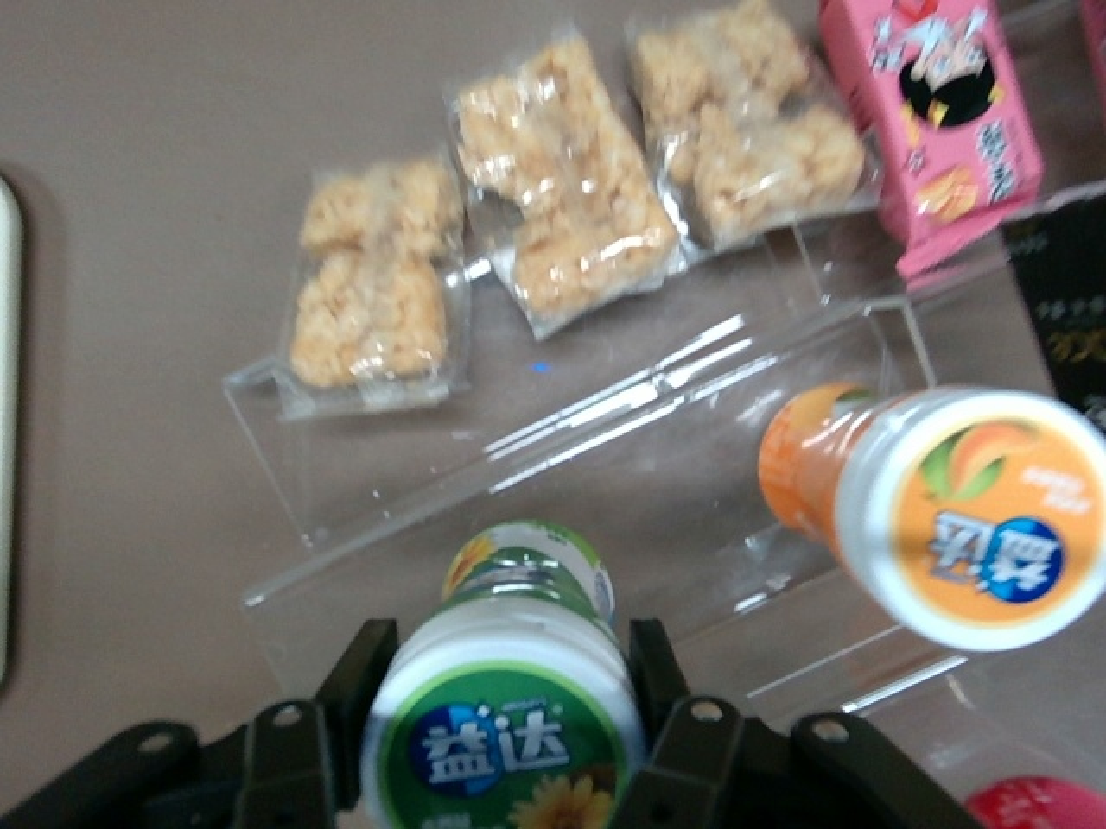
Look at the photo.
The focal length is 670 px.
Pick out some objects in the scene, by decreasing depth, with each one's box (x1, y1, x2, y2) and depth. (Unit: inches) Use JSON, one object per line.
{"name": "white plastic object", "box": [0, 178, 22, 680], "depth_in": 11.6}
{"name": "pink snack package", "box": [819, 0, 1044, 287], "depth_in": 9.0}
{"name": "black snack package", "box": [1002, 185, 1106, 433], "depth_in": 7.3}
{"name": "orange gum bottle", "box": [759, 383, 1106, 651], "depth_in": 5.3}

